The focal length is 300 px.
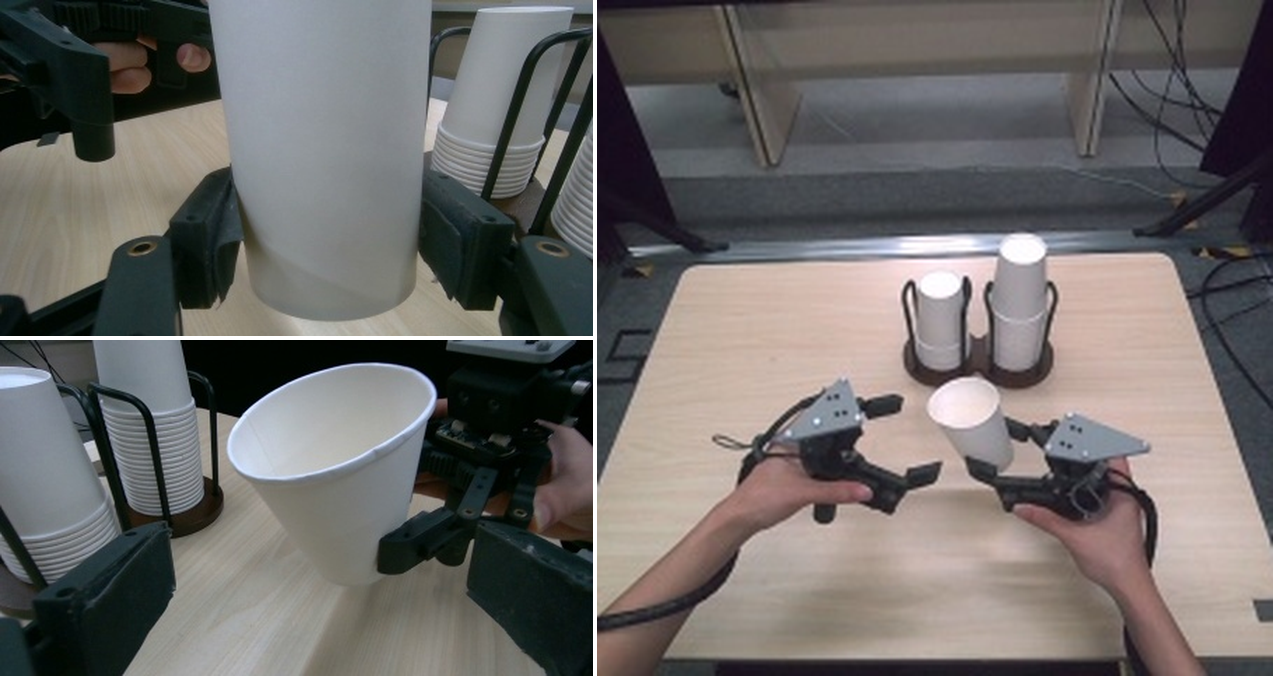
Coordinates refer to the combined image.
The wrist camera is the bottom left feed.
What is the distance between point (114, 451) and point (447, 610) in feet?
1.018

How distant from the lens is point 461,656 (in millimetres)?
213

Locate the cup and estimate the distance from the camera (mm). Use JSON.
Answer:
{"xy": [336, 480], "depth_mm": 99}

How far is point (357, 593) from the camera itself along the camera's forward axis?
0.822ft

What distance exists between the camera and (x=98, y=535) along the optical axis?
8.71 inches

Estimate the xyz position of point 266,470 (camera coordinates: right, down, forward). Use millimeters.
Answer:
(-14, -17, 141)

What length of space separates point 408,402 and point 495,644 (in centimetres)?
20.1

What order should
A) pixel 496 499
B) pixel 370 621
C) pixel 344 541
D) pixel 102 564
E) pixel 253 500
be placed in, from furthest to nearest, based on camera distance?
pixel 253 500, pixel 370 621, pixel 496 499, pixel 344 541, pixel 102 564

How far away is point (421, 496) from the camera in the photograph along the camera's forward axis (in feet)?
1.268

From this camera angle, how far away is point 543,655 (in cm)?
6.2

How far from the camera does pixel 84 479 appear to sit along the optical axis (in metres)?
0.205

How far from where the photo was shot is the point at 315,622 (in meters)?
0.225

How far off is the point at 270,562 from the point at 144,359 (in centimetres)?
18.7

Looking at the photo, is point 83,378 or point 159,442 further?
point 83,378

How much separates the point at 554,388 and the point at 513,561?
0.142 meters

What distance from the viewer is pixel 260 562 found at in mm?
268

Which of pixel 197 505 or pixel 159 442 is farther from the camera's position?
pixel 197 505

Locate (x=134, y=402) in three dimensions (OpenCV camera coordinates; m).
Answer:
(-0.114, -0.075, 0.213)
